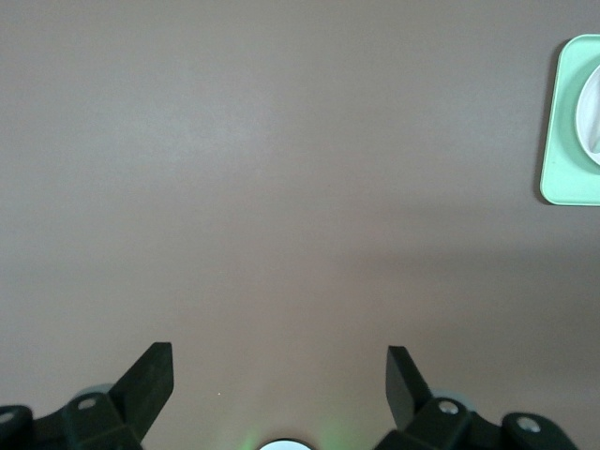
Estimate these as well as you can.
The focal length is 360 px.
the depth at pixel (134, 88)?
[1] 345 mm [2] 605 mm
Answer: [2]
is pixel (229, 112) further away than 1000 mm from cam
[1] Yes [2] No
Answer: [2]
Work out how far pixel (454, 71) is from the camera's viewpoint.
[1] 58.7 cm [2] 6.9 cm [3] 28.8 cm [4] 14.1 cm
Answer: [1]
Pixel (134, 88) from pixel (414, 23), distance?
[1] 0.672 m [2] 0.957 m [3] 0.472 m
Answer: [3]
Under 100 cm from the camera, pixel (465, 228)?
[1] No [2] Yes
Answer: [2]
